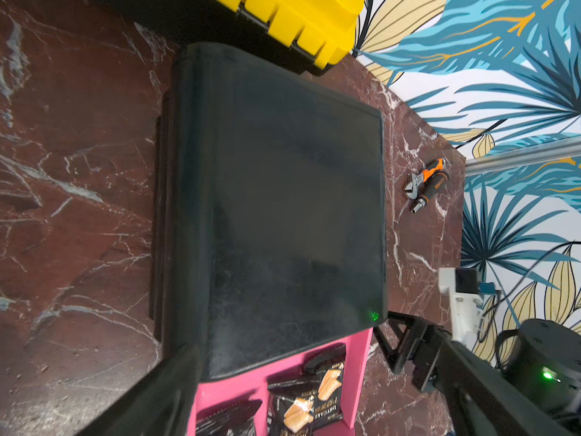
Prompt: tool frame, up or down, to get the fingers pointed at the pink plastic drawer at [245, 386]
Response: The gripper should go down.

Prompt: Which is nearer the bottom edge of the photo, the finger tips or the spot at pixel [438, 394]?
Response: The spot at pixel [438, 394] is nearer the bottom of the photo than the finger tips.

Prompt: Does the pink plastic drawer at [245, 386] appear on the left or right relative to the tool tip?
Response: The answer is left.

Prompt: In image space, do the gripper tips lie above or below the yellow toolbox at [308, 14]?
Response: The gripper tips appear below the yellow toolbox at [308, 14] in the image.

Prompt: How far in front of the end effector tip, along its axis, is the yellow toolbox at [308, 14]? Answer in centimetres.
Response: Roughly 22.5 cm.

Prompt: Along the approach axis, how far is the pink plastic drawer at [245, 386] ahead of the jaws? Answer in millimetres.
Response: Close to 71 mm.

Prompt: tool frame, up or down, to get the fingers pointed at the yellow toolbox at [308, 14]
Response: You'd move up.

